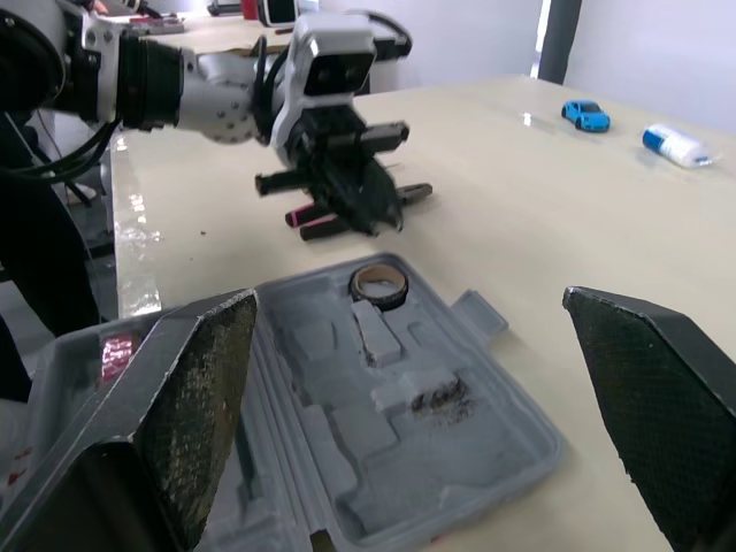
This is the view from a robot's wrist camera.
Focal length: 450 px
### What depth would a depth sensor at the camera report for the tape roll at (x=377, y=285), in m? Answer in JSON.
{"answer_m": 0.327}

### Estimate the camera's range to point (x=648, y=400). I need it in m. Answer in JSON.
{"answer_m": 0.073}

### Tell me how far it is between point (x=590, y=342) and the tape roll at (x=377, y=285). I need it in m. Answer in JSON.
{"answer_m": 0.237}

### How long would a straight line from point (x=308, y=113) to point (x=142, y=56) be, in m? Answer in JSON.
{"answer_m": 0.129}

